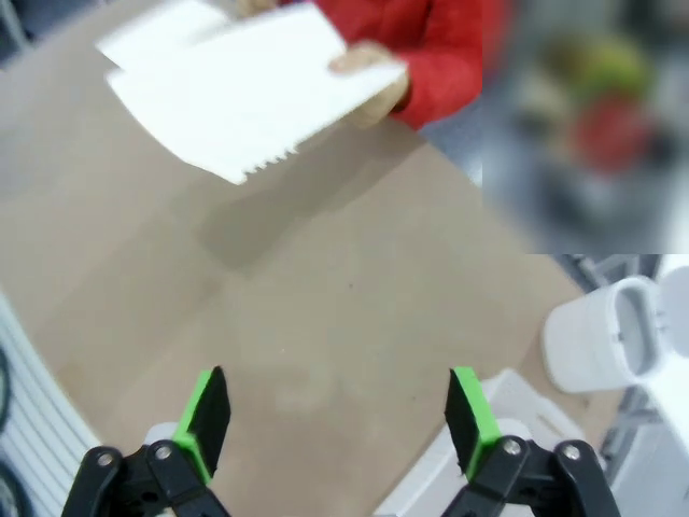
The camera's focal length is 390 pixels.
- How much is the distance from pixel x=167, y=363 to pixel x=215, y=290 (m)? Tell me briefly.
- ~0.101 meters
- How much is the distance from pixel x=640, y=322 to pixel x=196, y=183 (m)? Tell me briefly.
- ~0.633 meters
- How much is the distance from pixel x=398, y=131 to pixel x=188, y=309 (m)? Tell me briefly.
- ~0.387 meters
